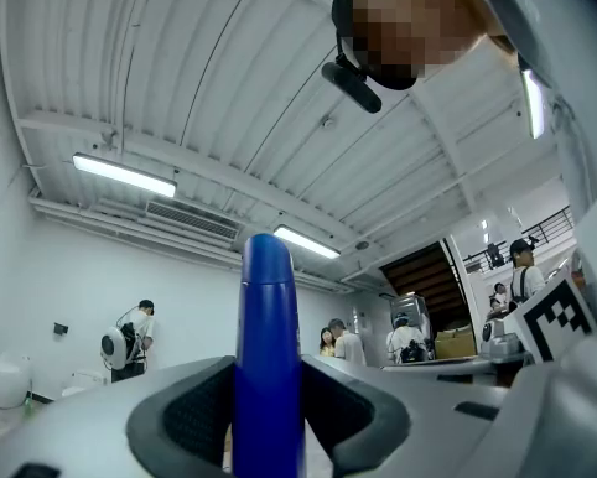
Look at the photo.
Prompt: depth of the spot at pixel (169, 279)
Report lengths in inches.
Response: 89.6 in.

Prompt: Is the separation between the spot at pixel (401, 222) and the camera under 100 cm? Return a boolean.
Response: False

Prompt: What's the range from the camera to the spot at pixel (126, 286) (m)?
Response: 1.820 m or so.

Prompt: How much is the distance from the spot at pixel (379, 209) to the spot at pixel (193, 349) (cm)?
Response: My estimate is 325.3 cm.

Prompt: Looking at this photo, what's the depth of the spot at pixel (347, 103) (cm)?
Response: It's about 146.5 cm away.

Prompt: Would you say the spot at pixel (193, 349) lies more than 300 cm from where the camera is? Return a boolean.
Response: False

